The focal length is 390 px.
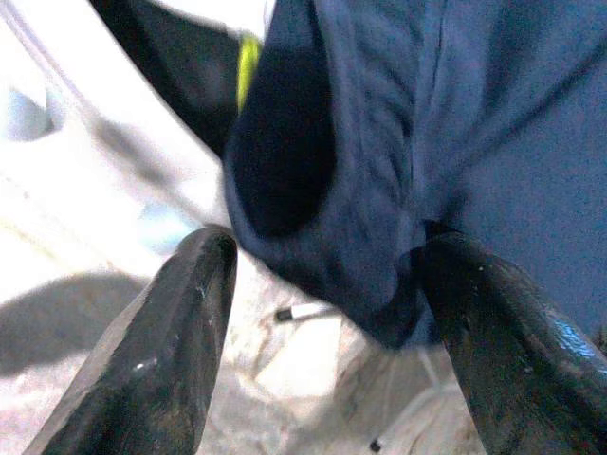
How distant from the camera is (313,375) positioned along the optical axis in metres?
0.810

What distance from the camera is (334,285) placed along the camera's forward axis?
9.0 centimetres

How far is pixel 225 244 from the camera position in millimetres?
82

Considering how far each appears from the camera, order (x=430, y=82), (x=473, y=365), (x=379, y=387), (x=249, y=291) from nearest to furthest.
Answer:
(x=473, y=365) → (x=430, y=82) → (x=249, y=291) → (x=379, y=387)

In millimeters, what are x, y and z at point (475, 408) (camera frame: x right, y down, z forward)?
(34, 36, 77)

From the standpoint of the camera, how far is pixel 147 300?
0.219 ft

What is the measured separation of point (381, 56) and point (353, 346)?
0.838 metres

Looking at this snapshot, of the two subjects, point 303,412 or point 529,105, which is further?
point 303,412

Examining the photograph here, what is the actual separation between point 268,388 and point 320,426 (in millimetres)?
177

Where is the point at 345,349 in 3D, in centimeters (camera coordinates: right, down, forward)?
(8.6, 27.3, 85.4)

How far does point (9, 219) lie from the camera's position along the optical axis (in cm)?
48.4

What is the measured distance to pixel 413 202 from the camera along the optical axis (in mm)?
98

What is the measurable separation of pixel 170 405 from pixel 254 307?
26.50 inches

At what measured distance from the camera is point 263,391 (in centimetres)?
74.2

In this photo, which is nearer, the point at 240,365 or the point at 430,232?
the point at 430,232

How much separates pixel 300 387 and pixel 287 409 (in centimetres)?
4.8

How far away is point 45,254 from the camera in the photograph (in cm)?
51.1

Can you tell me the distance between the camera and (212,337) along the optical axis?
77 millimetres

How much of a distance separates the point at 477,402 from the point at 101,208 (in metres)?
0.568

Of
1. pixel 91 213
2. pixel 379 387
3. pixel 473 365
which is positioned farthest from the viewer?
pixel 379 387

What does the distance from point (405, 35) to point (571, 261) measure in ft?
0.244

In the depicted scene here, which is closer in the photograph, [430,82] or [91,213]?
[430,82]

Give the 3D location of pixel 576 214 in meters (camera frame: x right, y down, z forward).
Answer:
(0.075, -0.003, 0.106)
